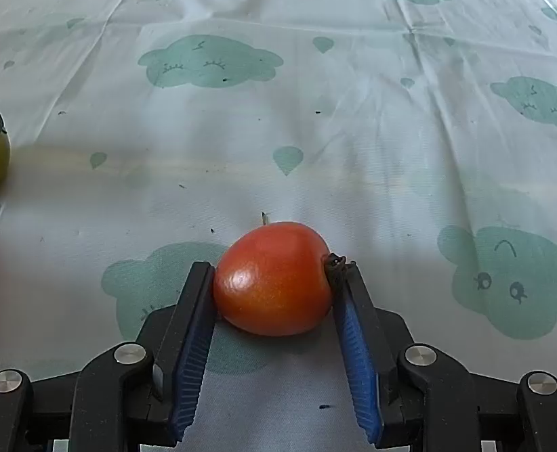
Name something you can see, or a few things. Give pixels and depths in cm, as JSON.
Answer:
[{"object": "tablecloth", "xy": [407, 116], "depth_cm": 17.7}]

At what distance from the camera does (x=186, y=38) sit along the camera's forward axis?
0.671ft

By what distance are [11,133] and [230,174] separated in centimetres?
11.0

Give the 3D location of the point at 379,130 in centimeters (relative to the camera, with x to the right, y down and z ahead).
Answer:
(4.3, -4.0, 17.1)

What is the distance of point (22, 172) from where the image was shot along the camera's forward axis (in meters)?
0.152

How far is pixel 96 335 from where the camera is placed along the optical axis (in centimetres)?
12.0

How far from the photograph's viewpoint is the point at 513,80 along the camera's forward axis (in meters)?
0.199

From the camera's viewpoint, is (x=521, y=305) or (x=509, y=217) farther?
(x=509, y=217)

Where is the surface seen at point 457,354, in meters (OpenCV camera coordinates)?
(0.057, 0.043, 0.121)

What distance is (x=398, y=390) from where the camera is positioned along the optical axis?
7.8cm

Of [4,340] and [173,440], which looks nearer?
[173,440]

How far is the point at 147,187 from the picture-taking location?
0.496 ft

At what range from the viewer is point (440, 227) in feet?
0.480

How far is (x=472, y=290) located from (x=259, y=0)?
0.669 feet

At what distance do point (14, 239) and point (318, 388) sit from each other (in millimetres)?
119

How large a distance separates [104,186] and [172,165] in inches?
1.11

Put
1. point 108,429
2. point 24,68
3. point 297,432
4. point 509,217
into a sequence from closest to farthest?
point 108,429 → point 297,432 → point 509,217 → point 24,68

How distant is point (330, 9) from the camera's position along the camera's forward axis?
8.91 inches
